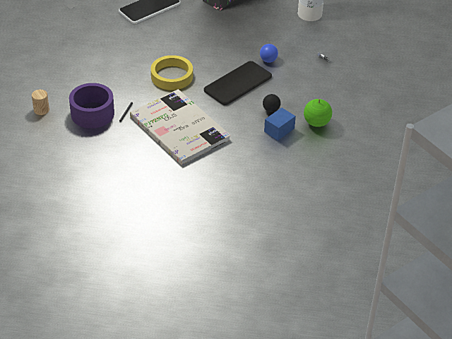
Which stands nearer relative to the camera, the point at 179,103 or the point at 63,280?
the point at 63,280

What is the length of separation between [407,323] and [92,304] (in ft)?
2.08

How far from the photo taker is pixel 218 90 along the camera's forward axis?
7.512 ft

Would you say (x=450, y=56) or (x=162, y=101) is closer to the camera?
(x=162, y=101)

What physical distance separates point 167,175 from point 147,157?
7.0 centimetres

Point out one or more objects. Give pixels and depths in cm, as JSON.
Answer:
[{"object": "ball", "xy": [268, 53], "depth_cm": 234.8}]

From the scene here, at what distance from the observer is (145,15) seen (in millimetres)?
2487

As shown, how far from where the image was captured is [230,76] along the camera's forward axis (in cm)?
232.6

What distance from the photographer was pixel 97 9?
251.4 centimetres

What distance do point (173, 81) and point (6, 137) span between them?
386 millimetres

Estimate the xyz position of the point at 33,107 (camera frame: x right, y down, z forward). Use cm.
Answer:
(-41.8, -13.4, 222.8)

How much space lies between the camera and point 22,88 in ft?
7.52

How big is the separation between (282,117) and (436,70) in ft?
1.40

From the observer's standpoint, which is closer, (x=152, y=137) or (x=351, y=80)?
(x=152, y=137)

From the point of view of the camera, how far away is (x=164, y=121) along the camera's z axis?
2205 mm

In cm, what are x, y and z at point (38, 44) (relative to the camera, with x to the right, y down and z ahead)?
(-44.1, -29.3, 240.8)

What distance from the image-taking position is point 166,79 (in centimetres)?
228.9

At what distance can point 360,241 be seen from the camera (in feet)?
6.52
